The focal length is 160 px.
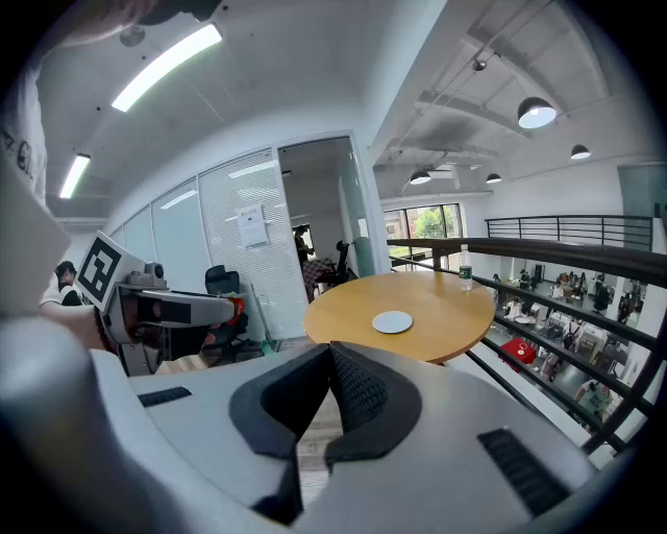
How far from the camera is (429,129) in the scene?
2770mm

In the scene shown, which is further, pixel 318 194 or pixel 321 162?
pixel 318 194

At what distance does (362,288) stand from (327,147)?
11.934 ft

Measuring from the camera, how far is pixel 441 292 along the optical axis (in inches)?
28.24

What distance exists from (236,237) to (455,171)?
4.92 m

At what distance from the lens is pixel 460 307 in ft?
1.77

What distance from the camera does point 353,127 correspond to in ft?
5.13

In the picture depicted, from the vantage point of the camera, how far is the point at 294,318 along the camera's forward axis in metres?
1.87

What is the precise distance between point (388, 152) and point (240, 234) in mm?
4253

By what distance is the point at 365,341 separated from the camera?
19.92 inches

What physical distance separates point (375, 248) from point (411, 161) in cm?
424.4

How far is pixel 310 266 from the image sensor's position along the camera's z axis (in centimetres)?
337.0

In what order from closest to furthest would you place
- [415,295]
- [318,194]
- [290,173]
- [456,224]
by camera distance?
[415,295]
[290,173]
[318,194]
[456,224]

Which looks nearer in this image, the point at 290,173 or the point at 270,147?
the point at 270,147

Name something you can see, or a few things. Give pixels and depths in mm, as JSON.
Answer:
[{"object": "plate", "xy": [394, 323], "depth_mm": 556}]

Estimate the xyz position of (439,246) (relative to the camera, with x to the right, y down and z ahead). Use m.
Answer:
(0.773, -0.130, 1.018)

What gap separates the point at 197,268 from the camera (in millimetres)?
1723

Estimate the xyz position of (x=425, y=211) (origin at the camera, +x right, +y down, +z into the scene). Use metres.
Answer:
(3.412, -1.965, 5.160)
